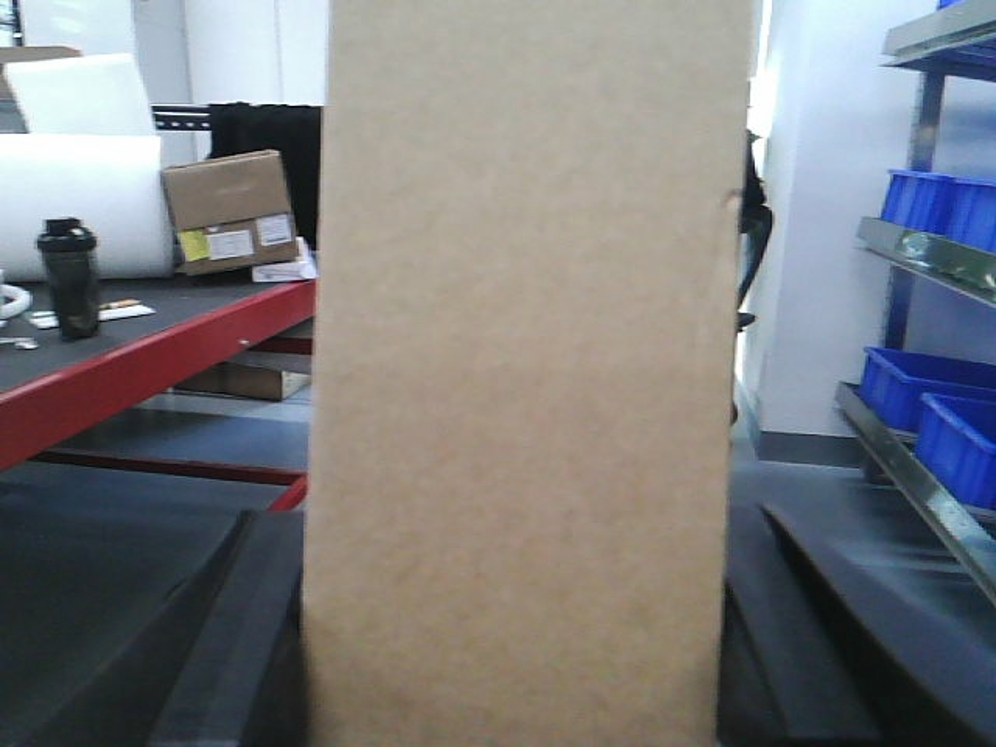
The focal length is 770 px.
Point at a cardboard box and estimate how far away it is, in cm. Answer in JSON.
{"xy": [522, 374], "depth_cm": 8.0}
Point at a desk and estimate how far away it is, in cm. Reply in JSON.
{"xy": [157, 369], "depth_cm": 139.7}
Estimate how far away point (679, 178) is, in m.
0.080
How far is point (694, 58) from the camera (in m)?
0.080
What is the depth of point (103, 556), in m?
2.065
